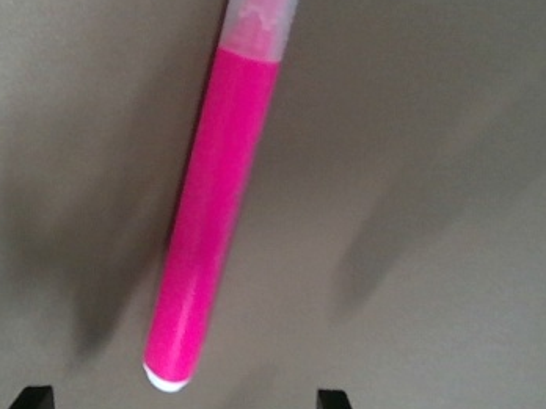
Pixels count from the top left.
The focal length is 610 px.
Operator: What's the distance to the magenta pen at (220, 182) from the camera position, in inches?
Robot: Looks like 6.0 in.
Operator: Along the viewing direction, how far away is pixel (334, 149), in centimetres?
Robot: Looks like 16.7 cm.
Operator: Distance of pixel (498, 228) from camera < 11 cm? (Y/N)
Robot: N
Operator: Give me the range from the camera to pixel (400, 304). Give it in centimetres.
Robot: It's roughly 19.6 cm from the lens.
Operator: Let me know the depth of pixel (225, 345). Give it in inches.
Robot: About 7.4 in.
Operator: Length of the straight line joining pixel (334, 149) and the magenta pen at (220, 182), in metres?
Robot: 0.035 m
